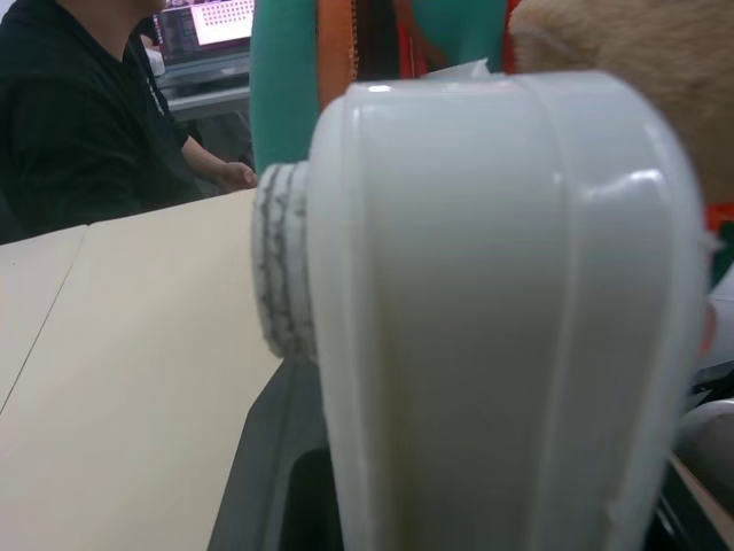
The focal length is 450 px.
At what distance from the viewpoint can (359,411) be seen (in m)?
0.054

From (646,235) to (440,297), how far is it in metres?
0.023

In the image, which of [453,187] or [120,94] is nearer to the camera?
[453,187]

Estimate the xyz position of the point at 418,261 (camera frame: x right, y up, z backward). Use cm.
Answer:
(0.6, 0.2, -5.1)

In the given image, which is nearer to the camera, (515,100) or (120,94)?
(515,100)

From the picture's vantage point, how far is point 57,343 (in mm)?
398

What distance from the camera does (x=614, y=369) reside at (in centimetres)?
5.2

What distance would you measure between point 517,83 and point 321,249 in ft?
0.115

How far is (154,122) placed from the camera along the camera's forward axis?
2.851 ft

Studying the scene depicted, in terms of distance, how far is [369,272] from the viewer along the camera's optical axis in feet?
0.167

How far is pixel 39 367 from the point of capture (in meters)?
0.374

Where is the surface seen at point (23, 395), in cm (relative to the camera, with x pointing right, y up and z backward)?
(-26.8, -9.2, -34.9)

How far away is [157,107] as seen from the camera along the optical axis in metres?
0.916

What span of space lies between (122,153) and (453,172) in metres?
0.812

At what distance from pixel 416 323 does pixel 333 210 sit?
16mm

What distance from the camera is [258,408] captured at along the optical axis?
0.067m

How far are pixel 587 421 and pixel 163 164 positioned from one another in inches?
35.34

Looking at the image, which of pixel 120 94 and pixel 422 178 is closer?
pixel 422 178

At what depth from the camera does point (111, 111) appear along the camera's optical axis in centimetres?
72.4

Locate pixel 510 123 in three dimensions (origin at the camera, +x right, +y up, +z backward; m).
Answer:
(0.018, 0.019, -0.055)

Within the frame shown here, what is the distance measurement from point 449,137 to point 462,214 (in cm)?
1.1
